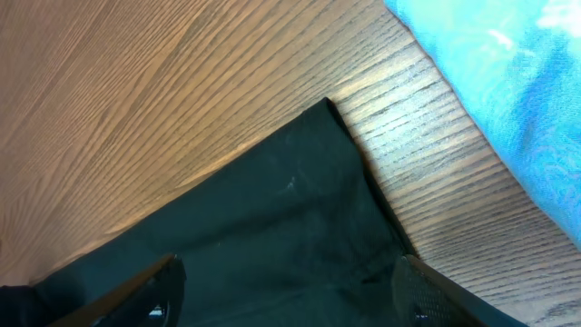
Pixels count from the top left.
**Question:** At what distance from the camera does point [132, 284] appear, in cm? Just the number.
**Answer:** 7.0

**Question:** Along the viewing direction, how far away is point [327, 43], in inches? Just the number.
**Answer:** 7.9

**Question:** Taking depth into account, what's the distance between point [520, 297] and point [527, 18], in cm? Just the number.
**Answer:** 14.1

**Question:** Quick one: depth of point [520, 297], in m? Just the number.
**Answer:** 0.158

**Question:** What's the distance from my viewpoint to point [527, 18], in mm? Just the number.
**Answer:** 130

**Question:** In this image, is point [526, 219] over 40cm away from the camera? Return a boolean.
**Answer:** False

